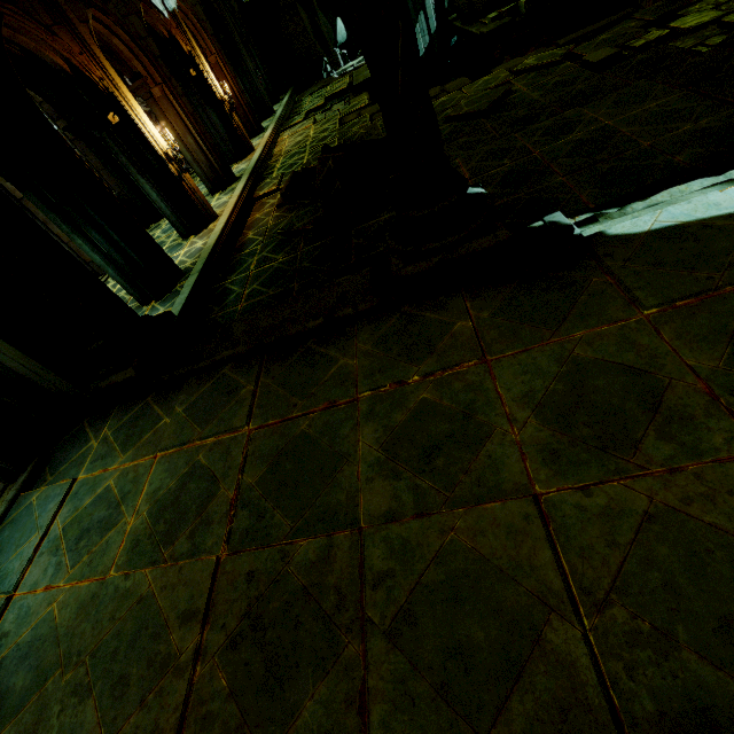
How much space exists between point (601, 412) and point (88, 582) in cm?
408

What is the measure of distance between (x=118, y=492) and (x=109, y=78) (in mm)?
9110

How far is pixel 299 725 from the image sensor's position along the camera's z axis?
187 centimetres

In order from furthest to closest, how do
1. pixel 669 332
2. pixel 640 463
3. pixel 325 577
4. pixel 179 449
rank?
1. pixel 179 449
2. pixel 669 332
3. pixel 325 577
4. pixel 640 463

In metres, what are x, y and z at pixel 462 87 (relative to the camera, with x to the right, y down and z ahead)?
(2.65, -7.73, 10.16)

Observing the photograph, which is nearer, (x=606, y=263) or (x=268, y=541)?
(x=268, y=541)

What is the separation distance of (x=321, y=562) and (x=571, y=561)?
1447 millimetres

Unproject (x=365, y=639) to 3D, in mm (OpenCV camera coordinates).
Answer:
(-9, 1476, 1989)

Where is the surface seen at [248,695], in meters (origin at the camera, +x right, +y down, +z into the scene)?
(-0.66, 1.83, 2.04)

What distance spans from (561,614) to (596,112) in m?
7.94

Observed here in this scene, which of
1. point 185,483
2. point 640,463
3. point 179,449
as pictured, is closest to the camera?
point 640,463

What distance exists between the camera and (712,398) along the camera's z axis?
6.88 ft

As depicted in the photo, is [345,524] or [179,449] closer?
[345,524]

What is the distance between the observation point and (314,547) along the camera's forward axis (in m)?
2.44

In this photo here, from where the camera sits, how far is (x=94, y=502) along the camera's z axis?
3615 mm

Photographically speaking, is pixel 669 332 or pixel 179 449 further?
pixel 179 449

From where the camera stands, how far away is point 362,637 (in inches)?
79.1

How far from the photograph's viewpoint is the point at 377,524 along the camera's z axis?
7.75ft

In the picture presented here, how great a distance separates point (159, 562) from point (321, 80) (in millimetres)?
25406

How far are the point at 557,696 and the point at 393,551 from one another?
37.7 inches

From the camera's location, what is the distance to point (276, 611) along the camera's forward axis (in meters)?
2.27

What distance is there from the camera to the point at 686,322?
245 centimetres

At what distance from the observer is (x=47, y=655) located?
271 cm
